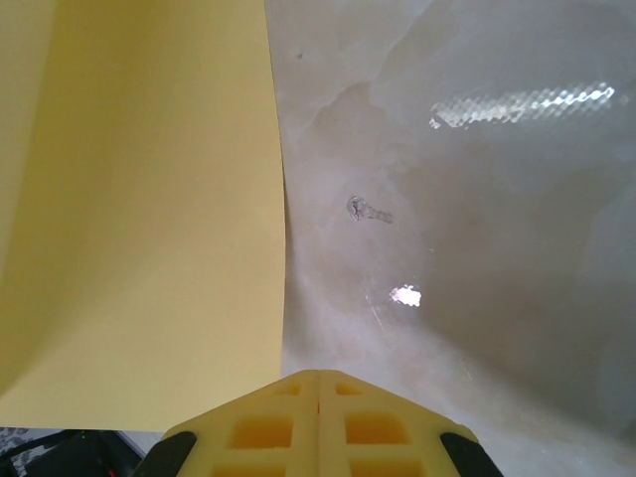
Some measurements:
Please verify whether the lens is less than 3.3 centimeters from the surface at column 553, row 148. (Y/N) N
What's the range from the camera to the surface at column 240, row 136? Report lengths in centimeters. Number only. 12.5
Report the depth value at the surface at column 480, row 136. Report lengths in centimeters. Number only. 8.1
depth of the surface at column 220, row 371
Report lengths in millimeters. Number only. 148
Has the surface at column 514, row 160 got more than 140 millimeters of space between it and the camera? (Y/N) N
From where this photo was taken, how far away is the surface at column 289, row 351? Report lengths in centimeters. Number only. 14.6
